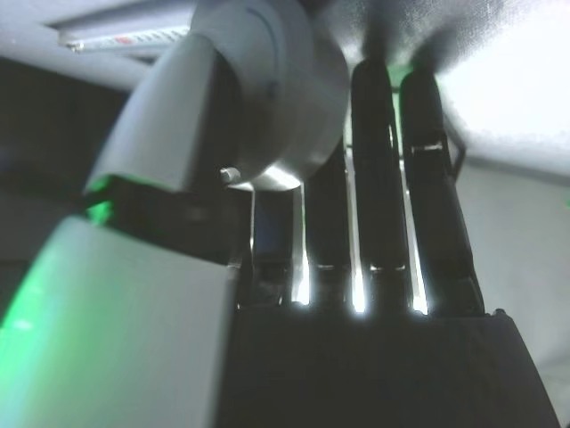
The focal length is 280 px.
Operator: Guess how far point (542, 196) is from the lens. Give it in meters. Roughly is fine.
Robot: 0.33
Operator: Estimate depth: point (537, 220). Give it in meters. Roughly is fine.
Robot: 0.33
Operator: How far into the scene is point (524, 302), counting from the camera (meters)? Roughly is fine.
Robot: 0.35
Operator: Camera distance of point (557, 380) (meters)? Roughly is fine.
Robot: 0.34
